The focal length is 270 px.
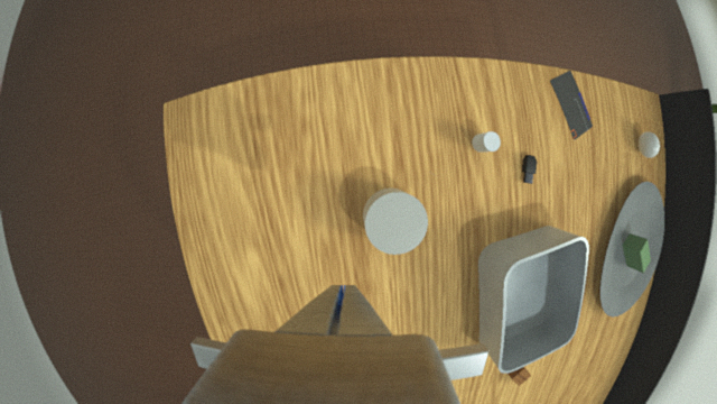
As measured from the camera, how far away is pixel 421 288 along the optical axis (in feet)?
0.938

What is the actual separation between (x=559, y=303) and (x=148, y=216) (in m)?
1.570

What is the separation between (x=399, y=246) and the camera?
9.27 inches

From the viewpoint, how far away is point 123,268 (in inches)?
43.33

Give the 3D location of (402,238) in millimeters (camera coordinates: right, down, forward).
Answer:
(40, 33, 234)

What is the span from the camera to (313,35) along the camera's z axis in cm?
97.9

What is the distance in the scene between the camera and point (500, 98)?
0.848 feet

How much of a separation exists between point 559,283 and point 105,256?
6.615 ft

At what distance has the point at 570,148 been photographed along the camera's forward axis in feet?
0.880

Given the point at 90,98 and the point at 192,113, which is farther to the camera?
the point at 90,98

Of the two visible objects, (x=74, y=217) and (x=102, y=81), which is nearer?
(x=102, y=81)

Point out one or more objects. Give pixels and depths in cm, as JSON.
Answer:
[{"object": "cylinder", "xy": [394, 221], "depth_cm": 23.2}, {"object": "cap", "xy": [486, 141], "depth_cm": 23.8}, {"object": "card", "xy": [571, 103], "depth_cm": 25.9}, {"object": "bin", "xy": [530, 294], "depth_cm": 29.1}, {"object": "block", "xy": [519, 375], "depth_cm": 29.8}, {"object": "plate", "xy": [616, 269], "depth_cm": 29.4}]

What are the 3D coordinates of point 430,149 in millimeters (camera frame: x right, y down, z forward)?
(75, -54, 265)

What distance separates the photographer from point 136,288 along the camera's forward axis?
3.670 feet

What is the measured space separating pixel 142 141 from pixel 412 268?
4.643 ft

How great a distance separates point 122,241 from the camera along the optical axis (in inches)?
42.47

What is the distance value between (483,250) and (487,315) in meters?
0.079
